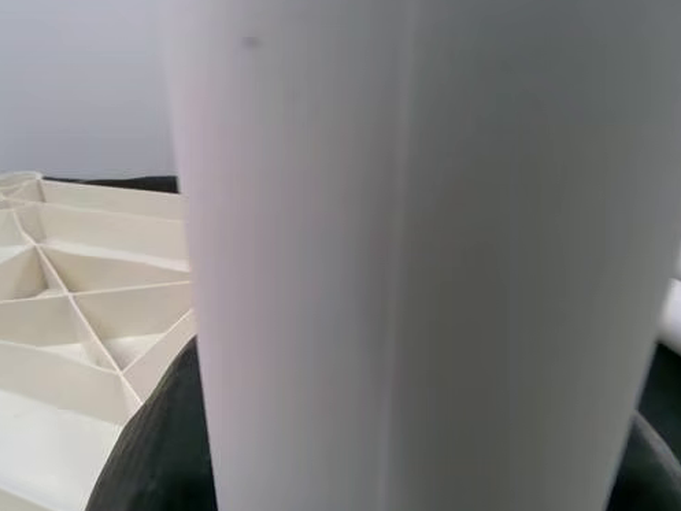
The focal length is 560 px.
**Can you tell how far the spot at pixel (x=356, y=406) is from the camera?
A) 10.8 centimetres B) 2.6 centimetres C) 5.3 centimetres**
C

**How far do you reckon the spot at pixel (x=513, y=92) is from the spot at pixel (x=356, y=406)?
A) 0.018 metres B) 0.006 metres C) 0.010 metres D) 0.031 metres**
D

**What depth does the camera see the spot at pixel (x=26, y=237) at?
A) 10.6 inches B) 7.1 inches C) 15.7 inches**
C

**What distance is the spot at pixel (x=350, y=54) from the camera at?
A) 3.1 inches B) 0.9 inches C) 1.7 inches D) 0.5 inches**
C

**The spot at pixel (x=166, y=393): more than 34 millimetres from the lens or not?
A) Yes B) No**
A

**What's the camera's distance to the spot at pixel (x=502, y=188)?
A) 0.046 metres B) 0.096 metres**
A

